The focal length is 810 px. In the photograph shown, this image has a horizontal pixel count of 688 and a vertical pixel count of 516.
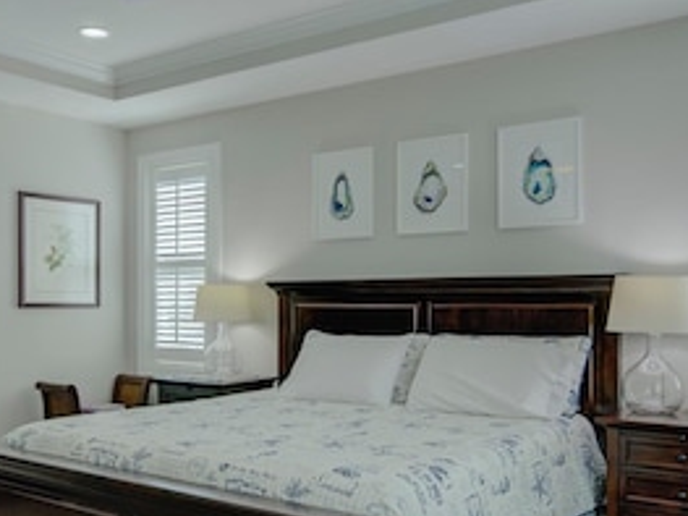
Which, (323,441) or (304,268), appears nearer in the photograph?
(323,441)

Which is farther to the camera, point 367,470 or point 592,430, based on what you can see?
point 592,430

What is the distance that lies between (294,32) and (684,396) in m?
2.79

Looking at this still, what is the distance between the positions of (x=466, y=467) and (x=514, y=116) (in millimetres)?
2365

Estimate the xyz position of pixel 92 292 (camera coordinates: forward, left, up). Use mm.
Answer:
(5952, 1875, -258)

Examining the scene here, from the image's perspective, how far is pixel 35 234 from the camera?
554cm

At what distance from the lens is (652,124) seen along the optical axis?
410 centimetres

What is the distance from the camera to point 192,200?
5921 millimetres

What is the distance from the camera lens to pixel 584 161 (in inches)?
168

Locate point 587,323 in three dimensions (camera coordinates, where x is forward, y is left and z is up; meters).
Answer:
(4.09, -1.20, -0.33)

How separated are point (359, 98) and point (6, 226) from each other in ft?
8.20

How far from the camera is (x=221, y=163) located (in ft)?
18.8

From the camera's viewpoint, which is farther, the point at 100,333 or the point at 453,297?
the point at 100,333

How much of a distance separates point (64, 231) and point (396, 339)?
108 inches

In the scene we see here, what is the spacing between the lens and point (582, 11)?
3947 mm

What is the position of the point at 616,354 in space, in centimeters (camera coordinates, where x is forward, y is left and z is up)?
(403, -132, -48)

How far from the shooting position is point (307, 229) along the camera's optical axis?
210 inches

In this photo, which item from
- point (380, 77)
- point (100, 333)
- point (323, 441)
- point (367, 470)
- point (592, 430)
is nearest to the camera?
point (367, 470)

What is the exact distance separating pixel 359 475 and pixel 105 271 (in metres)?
4.09

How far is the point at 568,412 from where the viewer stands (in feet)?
12.5

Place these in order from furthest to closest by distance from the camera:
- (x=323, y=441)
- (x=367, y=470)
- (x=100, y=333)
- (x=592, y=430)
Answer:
(x=100, y=333) > (x=592, y=430) > (x=323, y=441) > (x=367, y=470)

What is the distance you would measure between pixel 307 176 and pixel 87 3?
173 centimetres

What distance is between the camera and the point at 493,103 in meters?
4.62
